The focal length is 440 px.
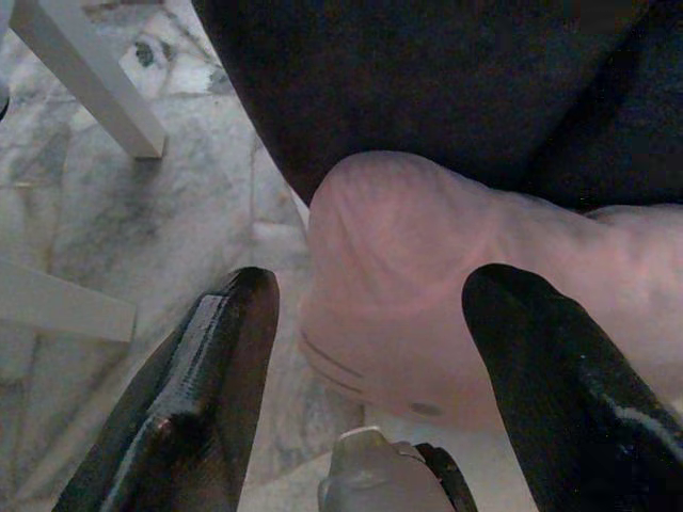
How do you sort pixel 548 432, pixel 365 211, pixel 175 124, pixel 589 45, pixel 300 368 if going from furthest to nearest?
pixel 175 124
pixel 300 368
pixel 365 211
pixel 589 45
pixel 548 432

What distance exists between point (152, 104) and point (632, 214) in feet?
2.392

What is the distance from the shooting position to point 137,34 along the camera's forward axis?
2.572 feet

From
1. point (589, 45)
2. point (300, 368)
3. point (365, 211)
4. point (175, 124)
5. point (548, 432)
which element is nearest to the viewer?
point (548, 432)

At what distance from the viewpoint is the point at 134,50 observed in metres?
0.774

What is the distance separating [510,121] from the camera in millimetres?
280

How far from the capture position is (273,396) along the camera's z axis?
0.574 metres

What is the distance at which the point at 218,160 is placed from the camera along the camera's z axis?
0.698 metres

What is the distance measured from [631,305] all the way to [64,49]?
1.933 ft

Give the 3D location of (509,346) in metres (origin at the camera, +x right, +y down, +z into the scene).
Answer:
(0.030, 0.018, 0.083)

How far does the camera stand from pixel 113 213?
2.226 feet

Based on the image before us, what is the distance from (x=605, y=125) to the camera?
26.6cm

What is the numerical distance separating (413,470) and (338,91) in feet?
0.749

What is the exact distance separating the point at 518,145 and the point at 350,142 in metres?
0.118

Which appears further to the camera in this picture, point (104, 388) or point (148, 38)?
point (148, 38)

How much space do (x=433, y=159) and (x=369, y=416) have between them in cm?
37.2

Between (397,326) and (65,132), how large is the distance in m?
0.714

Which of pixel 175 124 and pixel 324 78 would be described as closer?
pixel 324 78

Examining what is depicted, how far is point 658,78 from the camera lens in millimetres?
234

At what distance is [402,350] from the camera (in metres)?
0.337

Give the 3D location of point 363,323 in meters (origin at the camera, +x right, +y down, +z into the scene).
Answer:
(0.010, 0.053, 0.330)

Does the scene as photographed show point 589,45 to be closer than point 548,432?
No

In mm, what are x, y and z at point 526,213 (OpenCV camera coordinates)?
(123, -27, 303)
